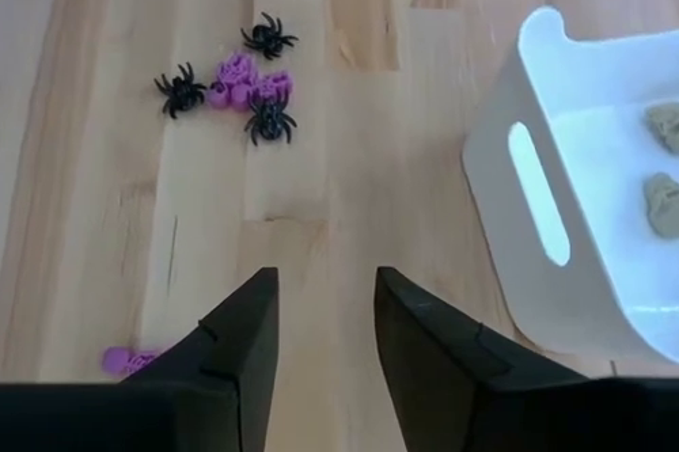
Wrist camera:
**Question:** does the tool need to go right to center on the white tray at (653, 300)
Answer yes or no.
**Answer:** Yes.

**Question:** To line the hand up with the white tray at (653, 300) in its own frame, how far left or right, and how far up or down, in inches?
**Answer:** In the gripper's own frame, pointing the fingers straight at the white tray at (653, 300) calls for a shift of 6.4in right and 2.2in down.

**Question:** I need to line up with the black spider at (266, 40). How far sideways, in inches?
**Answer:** Seen from the wrist camera, the black spider at (266, 40) is offset from the fingertips by 1.0in left.

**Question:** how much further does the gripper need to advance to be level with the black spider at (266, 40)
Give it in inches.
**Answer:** The axial distance from the jaws to the black spider at (266, 40) is 7.2in.

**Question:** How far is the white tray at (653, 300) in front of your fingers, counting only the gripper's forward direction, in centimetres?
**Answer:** Counting only the direction the gripper points, the white tray at (653, 300) is ahead of the jaw tips by 8.7cm.

